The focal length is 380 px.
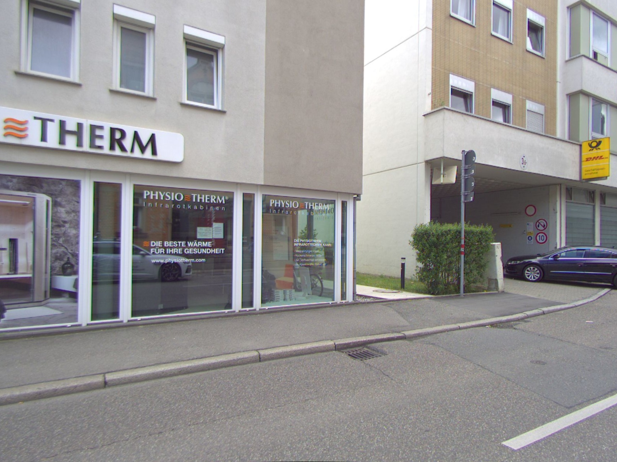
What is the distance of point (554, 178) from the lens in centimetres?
1737

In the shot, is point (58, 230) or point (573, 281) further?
point (573, 281)

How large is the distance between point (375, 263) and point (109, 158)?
11.3 metres

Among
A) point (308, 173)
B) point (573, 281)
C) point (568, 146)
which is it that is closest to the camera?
point (308, 173)

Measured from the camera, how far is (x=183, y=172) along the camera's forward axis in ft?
23.1

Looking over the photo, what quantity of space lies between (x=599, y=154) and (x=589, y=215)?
4794mm

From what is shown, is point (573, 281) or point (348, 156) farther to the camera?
point (573, 281)

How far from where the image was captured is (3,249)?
587 cm

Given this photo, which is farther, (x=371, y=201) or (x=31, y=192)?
(x=371, y=201)

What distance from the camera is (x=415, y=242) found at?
10366 mm

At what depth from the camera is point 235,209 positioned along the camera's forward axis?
7.73 metres

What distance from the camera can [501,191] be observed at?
20.1m

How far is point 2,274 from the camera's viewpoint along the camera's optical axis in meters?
5.86

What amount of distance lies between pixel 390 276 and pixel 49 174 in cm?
1076

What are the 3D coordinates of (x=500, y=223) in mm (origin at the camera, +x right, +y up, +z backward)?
(10157, 372, -20053)

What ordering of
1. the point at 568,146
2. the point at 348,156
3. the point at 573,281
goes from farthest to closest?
the point at 568,146
the point at 573,281
the point at 348,156

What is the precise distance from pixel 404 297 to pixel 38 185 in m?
7.57

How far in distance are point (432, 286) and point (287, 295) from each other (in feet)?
13.2

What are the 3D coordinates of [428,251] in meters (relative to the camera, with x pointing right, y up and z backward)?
(3.16, -0.53, -9.97)

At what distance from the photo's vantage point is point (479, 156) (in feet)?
44.5

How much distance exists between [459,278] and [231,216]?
308 inches

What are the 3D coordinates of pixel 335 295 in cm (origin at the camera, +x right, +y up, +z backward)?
(64, -146, -896)

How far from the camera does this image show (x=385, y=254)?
15074mm
